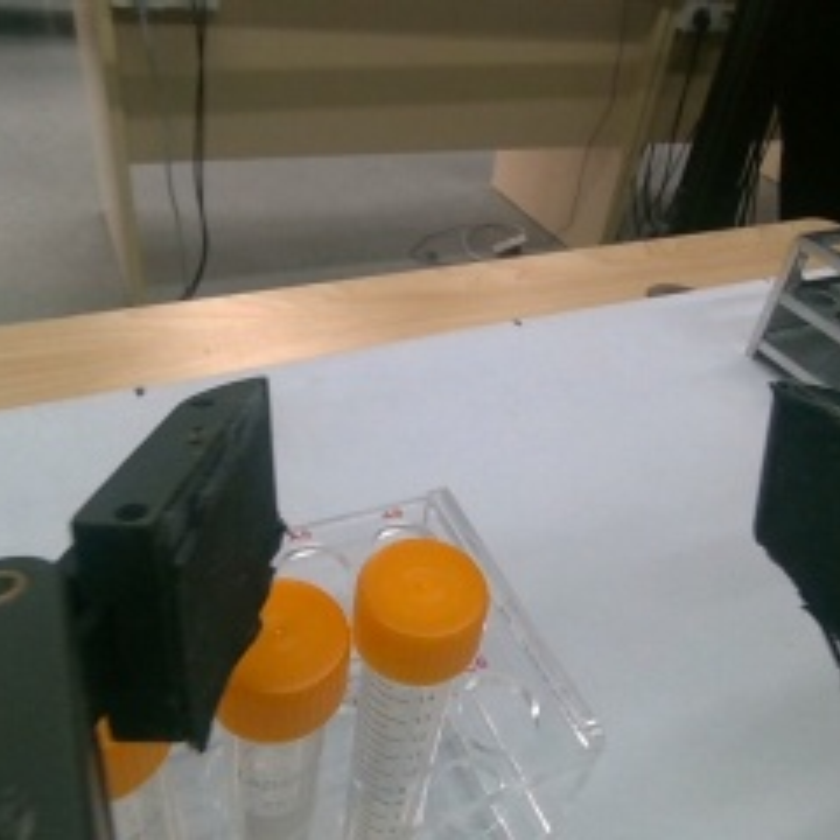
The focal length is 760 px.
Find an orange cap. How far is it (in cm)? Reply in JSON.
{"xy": [421, 586], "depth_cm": 11.7}
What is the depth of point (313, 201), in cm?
221.1
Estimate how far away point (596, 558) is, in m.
0.291
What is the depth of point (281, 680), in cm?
10.3
